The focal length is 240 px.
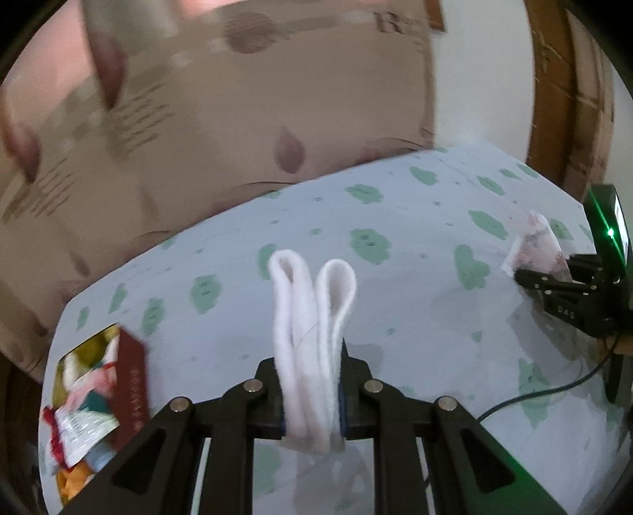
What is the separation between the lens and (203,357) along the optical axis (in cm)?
22.6

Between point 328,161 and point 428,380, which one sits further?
point 328,161

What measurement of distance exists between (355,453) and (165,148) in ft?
1.406

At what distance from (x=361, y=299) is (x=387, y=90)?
1.190 ft

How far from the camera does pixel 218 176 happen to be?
366 mm

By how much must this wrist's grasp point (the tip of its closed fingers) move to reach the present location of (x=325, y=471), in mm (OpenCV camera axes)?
(10, 113, 7)

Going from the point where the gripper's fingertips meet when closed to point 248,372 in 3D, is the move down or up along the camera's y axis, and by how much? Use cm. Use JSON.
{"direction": "down", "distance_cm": 5.8}

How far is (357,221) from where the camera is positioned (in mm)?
323

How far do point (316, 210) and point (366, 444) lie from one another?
308 mm

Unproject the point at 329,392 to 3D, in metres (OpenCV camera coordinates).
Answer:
(0.006, 0.044, 0.083)

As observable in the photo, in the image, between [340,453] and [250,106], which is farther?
[250,106]

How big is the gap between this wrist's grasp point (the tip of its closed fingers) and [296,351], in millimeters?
46

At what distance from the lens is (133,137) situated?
23.6cm

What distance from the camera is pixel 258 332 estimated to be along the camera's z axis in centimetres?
23.7

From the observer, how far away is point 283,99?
1.012 ft

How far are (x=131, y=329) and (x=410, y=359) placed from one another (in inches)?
14.09

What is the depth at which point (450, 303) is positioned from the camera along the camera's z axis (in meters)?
0.212

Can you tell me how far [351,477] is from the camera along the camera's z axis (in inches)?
5.12

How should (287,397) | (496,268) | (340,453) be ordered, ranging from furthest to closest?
(496,268), (340,453), (287,397)

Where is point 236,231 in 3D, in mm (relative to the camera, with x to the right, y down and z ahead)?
(-120, -65, 368)

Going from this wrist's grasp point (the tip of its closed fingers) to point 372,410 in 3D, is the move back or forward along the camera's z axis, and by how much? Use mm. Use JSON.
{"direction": "back", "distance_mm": 62}

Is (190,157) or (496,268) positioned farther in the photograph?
(190,157)

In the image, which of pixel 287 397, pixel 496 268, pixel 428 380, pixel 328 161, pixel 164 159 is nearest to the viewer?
pixel 287 397

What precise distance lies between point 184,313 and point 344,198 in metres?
0.286

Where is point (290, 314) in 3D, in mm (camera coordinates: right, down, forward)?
(-9, 16, 95)

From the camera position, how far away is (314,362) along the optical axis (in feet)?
0.276

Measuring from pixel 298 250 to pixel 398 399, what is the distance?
254 millimetres
